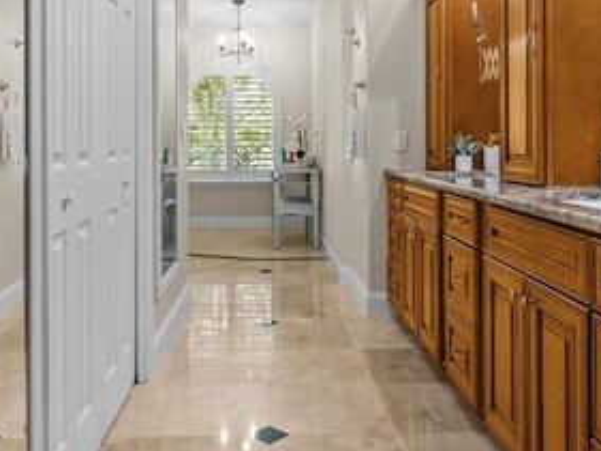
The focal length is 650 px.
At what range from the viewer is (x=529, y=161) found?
104 inches

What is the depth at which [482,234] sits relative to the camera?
2.41 meters

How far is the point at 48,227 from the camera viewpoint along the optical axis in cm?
161

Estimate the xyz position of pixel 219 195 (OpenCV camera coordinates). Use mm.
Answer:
(-1138, -446, 9049)

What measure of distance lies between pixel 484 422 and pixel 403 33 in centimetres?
242

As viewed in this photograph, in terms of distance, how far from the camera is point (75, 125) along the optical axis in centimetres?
196

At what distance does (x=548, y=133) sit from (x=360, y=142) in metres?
1.91

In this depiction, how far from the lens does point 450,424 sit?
8.58 ft

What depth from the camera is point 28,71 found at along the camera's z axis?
4.80 feet

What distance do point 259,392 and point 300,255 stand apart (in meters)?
3.63

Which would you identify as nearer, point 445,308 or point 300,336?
point 445,308

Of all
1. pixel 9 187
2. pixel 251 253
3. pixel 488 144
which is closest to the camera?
pixel 9 187

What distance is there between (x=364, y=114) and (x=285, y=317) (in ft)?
4.52

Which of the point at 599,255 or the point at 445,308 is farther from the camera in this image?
the point at 445,308

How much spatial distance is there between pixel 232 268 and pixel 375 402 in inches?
125

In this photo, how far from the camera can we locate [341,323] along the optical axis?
13.2ft

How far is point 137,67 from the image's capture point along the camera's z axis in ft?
9.37

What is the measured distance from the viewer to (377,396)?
2.89m

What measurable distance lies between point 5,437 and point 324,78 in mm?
6189

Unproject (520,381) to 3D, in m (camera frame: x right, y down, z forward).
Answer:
(0.66, 0.45, 2.07)

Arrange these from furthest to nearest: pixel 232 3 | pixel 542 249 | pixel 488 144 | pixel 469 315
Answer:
pixel 232 3, pixel 488 144, pixel 469 315, pixel 542 249

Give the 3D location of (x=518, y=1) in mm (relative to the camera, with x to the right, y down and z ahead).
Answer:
(909, -943, 2669)
